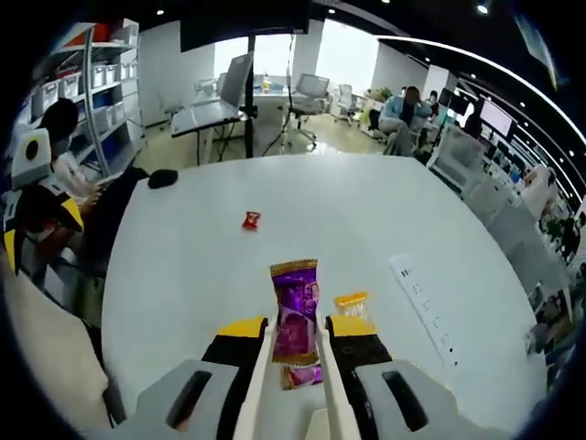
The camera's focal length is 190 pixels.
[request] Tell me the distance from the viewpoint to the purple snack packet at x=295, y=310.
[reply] 12.9 cm.
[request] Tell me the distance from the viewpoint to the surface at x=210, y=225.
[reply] 36.8 cm.
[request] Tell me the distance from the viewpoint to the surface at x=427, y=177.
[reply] 68.9 cm.
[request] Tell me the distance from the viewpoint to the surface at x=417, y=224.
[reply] 45.4 cm.
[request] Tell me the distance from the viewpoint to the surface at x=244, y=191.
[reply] 45.8 cm.
